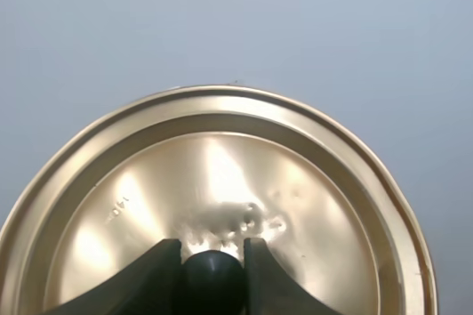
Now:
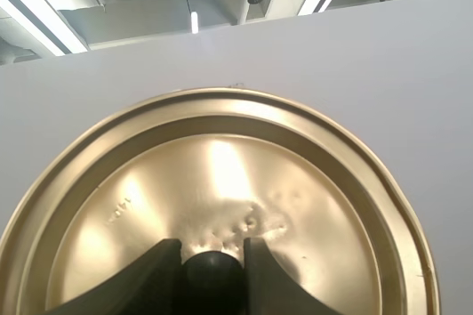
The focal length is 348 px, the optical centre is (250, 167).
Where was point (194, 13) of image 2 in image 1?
out of view
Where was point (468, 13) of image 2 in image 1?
out of view
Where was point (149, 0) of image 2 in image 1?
out of view
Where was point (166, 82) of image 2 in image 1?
out of view
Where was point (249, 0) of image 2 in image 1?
out of view
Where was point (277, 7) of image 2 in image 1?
out of view
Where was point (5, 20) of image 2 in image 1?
out of view
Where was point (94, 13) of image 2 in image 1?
out of view
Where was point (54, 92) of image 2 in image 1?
out of view
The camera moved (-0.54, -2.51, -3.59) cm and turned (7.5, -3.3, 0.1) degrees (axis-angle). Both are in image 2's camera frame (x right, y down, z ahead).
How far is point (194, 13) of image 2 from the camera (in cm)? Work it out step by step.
Same point in image 1: out of view, so can't triangulate
Estimated depth ≈ 290.7 cm
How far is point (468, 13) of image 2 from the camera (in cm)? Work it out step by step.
Same point in image 1: out of view, so can't triangulate
Estimated depth ≈ 40.6 cm
